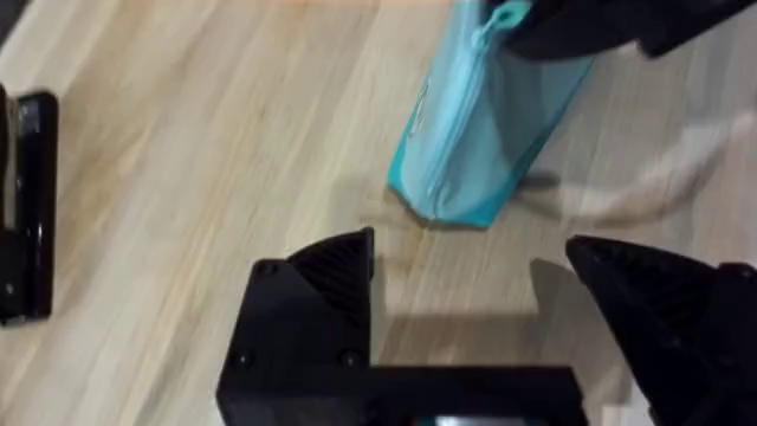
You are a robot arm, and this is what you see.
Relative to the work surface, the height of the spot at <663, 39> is 16.6cm.
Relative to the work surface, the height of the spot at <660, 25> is 16.9cm.
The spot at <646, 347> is 14.6cm above the work surface.
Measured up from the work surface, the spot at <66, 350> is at 0.0cm.
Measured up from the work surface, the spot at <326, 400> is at 19.8cm.
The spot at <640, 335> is 14.3cm above the work surface.
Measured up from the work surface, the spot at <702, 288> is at 14.8cm.
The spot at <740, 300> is 15.6cm above the work surface.
